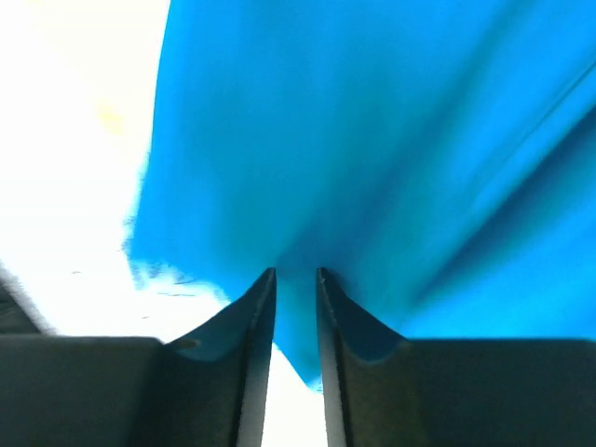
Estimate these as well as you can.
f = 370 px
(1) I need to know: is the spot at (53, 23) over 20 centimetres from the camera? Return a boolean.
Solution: False
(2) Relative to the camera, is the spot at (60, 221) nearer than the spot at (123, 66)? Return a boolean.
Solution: False
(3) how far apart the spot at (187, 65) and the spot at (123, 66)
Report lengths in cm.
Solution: 2.7
